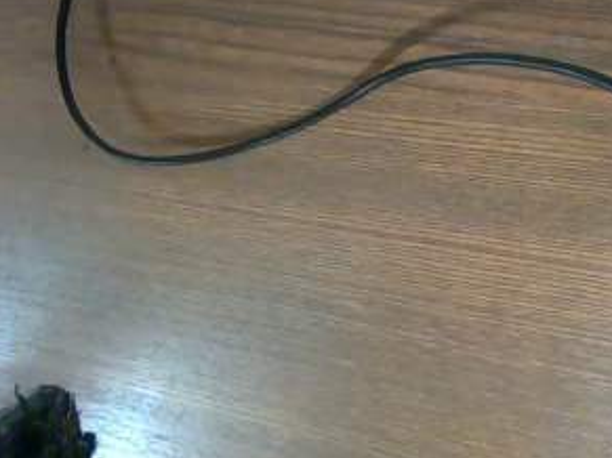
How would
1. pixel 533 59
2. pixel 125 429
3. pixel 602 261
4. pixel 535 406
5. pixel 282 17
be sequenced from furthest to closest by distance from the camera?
pixel 125 429 > pixel 282 17 > pixel 535 406 > pixel 602 261 > pixel 533 59

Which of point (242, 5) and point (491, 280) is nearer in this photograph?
point (491, 280)

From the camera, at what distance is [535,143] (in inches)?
10.88

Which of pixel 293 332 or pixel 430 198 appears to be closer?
pixel 430 198

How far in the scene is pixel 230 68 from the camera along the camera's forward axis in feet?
1.095

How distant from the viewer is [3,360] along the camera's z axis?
418 mm

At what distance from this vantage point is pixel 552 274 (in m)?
0.281

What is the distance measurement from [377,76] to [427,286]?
0.318ft

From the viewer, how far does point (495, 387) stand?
0.978 feet

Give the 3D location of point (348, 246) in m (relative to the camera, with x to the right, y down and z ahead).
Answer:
(0.021, 0.008, 0.319)

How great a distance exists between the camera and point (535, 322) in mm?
286

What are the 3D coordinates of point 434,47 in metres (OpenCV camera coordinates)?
(0.057, -0.080, 0.290)

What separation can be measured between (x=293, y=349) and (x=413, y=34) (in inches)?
6.26

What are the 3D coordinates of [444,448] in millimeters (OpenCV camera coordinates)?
(64, 100, 312)

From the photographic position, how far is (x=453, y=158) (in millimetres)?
293

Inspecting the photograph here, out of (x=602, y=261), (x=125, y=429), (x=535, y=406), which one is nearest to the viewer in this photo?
(x=602, y=261)

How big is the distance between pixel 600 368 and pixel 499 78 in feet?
0.427

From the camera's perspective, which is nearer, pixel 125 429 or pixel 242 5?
pixel 242 5

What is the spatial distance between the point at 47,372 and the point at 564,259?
0.940ft

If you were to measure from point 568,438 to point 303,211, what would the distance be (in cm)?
15.6

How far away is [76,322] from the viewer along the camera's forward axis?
393 millimetres

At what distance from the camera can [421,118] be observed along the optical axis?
0.972ft

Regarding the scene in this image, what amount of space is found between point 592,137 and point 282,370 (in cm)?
18.2
